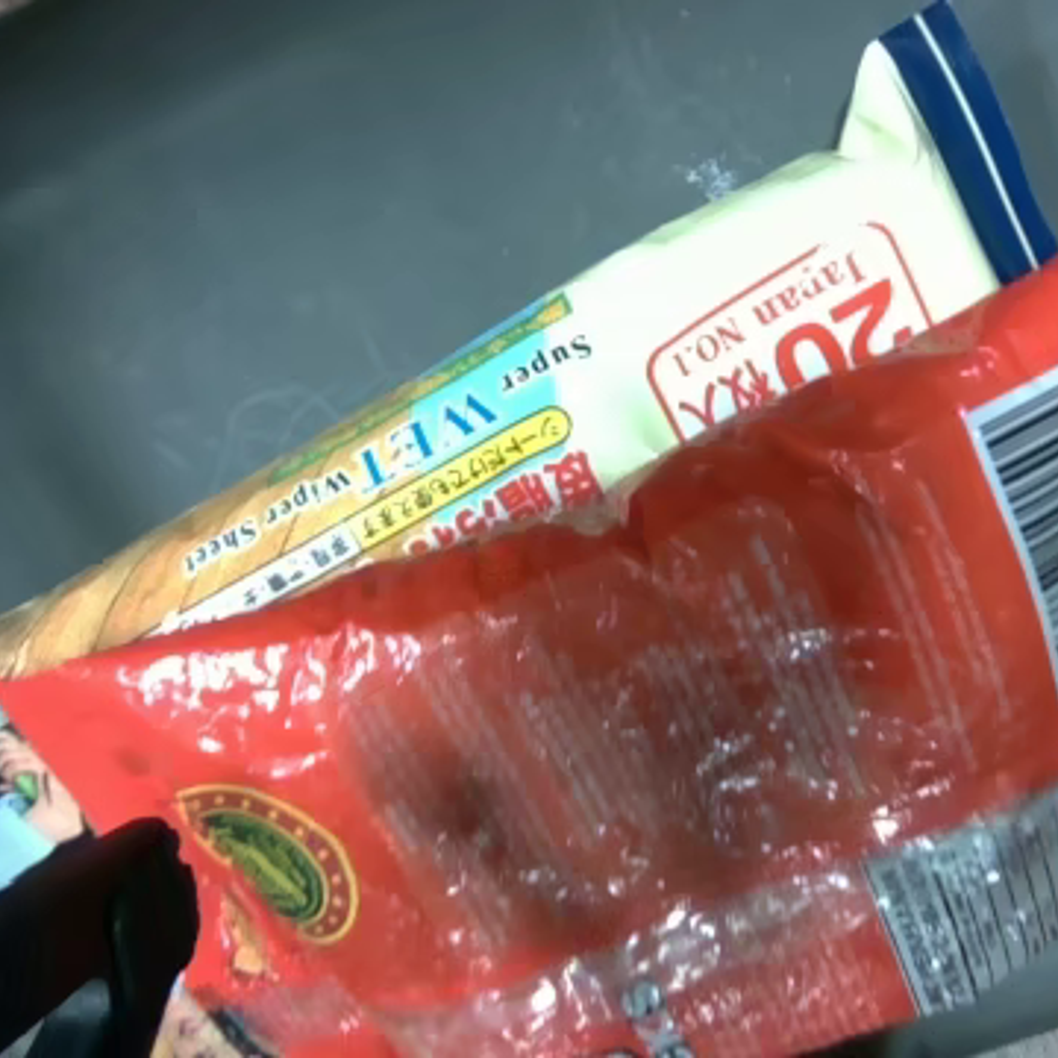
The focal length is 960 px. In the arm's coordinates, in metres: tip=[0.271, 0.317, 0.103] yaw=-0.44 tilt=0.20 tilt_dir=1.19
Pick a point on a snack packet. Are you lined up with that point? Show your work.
Snack packet: pixel (677, 765)
Where the gripper would land: (664, 732)
Offset right in the picture ~ 0.001 m
Offset up in the picture ~ -0.005 m
Picture right, in the arm's axes = (cos(yaw), sin(yaw)) = (cos(-0.44), sin(-0.44)) = (0.905, -0.426)
Picture up, in the arm's axes = (-sin(yaw), cos(yaw)) = (0.426, 0.905)
Move = offset right * picture right + offset up * picture up = 0.001 * (0.905, -0.426) + (-0.005) * (0.426, 0.905) = (-0.001, -0.005) m
Goal = tip + move = (0.271, 0.317) + (-0.001, -0.005) = (0.270, 0.312) m
Distance to move = sqrt((-0.001)**2 + (-0.005)**2) = 0.005 m
Lined up (within 0.02 m)? 0.005 < 0.02, so yes
